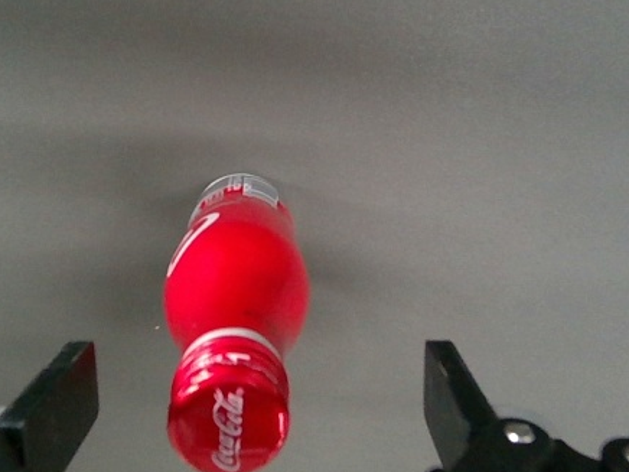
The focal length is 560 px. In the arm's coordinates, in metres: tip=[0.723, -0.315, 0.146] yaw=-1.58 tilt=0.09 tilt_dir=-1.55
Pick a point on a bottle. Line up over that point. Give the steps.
Bottle: pixel (234, 282)
Spot straight below the gripper: (254, 350)
Error right in the picture ≈ -0.005 m
Error up in the picture ≈ 0.013 m
Picture right, in the arm's axes = (cos(yaw), sin(yaw)) = (cos(-1.58), sin(-1.58)) = (-0.009, -1.000)
Picture up, in the arm's axes = (-sin(yaw), cos(yaw)) = (1.000, -0.009)
Move = error right · picture right + error up · picture up = -0.005 · (-0.009, -1.000) + 0.013 · (1.000, -0.009) = (0.013, 0.005) m
Goal = tip + move = (0.723, -0.315) + (0.013, 0.005) = (0.736, -0.310) m
Distance to move = √(0.013² + 0.005²) = 0.014 m
Lined up already (within 0.02 m)? 0.014 < 0.02, so yes
